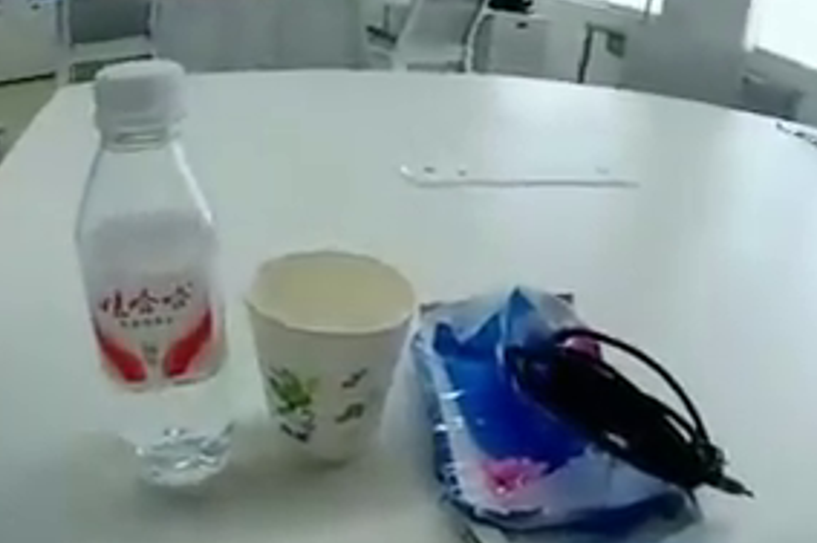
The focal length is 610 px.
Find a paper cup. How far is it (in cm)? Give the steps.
Location: (316, 307)
Edge pixels: (288, 437), (346, 252)
Apparent size = sqrt((346 - 288)^2 + (437 - 252)^2) = 194 px
Real size ≈ 8.8 cm
Depth = focal length * real size / apparent size = 610 * 8.8 / 194 = 27.7 cm
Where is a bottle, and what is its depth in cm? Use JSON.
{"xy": [142, 229], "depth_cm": 18.8}
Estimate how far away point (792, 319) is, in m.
0.460
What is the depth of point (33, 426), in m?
0.271
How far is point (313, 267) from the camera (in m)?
0.273
